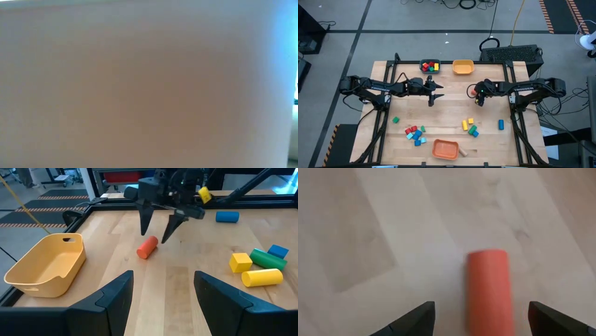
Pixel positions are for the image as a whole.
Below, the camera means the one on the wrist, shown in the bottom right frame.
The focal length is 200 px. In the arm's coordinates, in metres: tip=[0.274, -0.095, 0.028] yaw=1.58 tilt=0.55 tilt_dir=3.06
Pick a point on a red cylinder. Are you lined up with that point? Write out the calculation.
Red cylinder: at (491, 298)
Where the gripper would land: (480, 308)
Gap right in the image ≈ 0.006 m
Gap up in the image ≈ 0.006 m
Image right, in the arm's axes = (cos(yaw), sin(yaw)) = (cos(1.58), sin(1.58)) = (-0.009, 1.000)
Image up, in the arm's axes = (-sin(yaw), cos(yaw)) = (-1.000, -0.009)
Move = gap right * image right + gap up * image up = 0.006 * (-0.009, 1.000) + 0.006 * (-1.000, -0.009) = (-0.006, 0.006) m
Target = tip + move = (0.274, -0.095) + (-0.006, 0.006) = (0.268, -0.089) m
Length of the move = sqrt((-0.006)^2 + 0.006^2) = 0.008 m
Lined up (within 0.02 m)? 0.008 < 0.02, so yes
